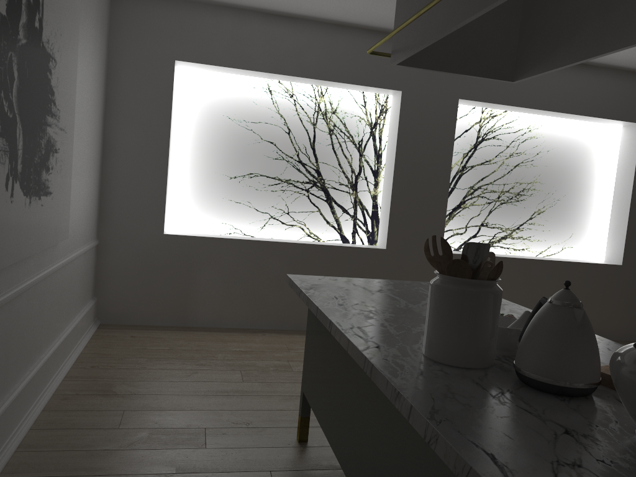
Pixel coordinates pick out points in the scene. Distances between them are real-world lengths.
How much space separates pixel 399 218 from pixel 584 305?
194 cm

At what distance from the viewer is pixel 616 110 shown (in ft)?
15.7

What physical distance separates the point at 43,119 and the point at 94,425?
51.9 inches

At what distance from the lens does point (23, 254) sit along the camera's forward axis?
2.10 m

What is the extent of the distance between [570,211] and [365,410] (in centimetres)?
439

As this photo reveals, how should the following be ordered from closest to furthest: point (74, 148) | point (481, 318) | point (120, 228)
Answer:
point (481, 318) → point (74, 148) → point (120, 228)

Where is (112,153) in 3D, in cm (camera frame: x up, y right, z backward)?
(61, -147, -394)

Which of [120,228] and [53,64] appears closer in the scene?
[53,64]

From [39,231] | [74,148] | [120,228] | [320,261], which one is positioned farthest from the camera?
[320,261]

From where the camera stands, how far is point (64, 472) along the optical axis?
2.01m

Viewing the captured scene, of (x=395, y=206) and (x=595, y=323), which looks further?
(x=595, y=323)

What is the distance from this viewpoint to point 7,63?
1.78 m

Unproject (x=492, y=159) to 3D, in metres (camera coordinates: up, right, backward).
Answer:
(0.72, 1.59, -5.02)

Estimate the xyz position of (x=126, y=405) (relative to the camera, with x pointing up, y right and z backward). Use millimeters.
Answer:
(-801, -920, -2644)

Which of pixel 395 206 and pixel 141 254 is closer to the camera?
pixel 141 254

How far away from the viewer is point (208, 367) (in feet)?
10.8

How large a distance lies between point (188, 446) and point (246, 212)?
8.35 feet

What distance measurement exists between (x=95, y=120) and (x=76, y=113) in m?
0.59

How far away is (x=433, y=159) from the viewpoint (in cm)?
446

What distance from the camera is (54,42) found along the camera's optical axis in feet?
7.64

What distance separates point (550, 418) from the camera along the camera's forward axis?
1.02 m

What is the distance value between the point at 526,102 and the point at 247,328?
2950 mm

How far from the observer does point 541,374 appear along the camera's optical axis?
3.77 feet
